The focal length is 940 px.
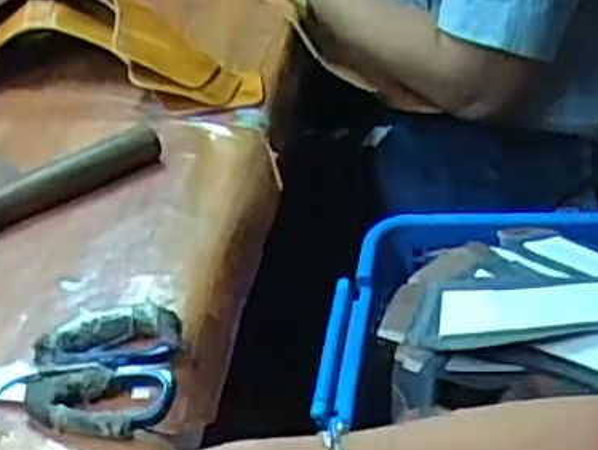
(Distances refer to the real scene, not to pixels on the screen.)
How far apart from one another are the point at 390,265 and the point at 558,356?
199 millimetres

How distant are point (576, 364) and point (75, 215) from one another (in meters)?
0.353

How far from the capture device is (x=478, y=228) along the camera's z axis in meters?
0.777

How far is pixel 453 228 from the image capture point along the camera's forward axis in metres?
0.784

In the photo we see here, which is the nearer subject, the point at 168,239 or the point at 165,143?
the point at 168,239

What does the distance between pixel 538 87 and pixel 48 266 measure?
0.435 meters

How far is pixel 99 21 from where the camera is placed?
819 millimetres

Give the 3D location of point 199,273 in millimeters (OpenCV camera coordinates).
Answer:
(-64, 31, 605)

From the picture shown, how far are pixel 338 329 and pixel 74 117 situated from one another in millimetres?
279

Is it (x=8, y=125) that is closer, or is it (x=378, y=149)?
(x=8, y=125)

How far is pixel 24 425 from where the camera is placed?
512 mm

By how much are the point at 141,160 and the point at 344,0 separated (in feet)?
0.947

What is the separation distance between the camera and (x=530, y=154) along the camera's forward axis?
92.7 cm

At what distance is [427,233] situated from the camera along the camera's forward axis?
2.589 feet

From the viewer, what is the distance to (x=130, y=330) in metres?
0.549

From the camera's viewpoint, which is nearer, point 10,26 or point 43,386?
point 43,386

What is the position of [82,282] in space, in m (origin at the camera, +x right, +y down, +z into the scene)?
(-0.138, 0.037, 0.607)

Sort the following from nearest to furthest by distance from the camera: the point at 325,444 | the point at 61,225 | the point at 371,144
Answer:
the point at 325,444 → the point at 61,225 → the point at 371,144

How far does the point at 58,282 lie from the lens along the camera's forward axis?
0.604m

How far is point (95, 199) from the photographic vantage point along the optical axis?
67.0cm

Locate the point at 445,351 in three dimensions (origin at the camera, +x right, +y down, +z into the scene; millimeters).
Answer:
(98, 84, 618)

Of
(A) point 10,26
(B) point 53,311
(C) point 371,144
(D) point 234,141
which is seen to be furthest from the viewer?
(C) point 371,144

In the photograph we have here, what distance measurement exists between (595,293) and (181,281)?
280 mm
